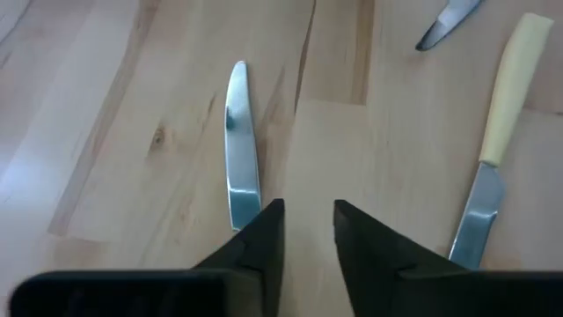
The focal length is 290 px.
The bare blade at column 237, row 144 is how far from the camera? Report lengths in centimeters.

17.7

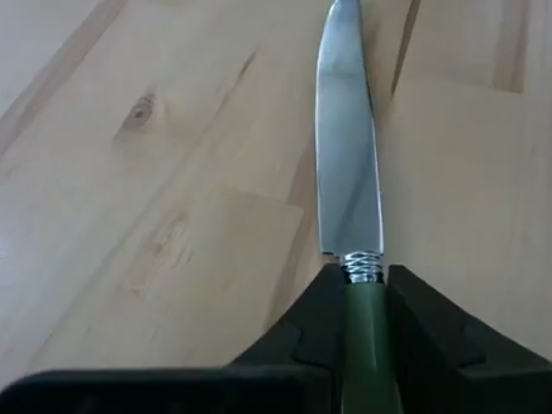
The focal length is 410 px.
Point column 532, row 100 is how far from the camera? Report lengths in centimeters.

11.3

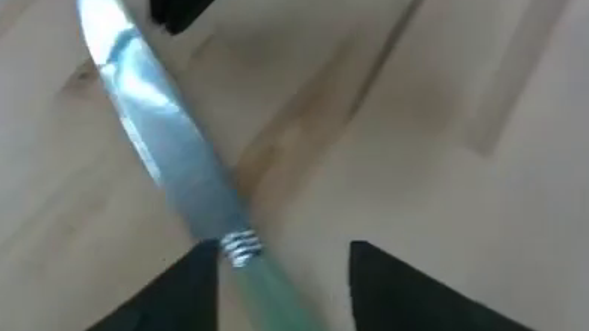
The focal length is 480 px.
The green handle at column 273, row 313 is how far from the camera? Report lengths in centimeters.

13.7

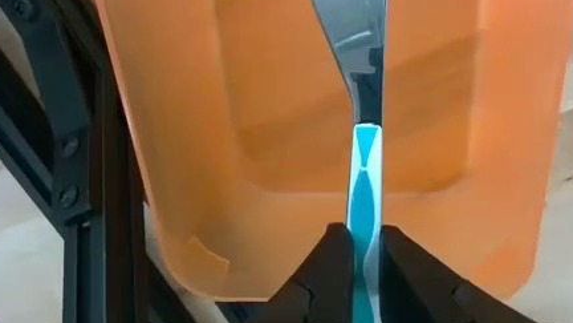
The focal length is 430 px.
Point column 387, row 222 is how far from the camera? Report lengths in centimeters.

20.5

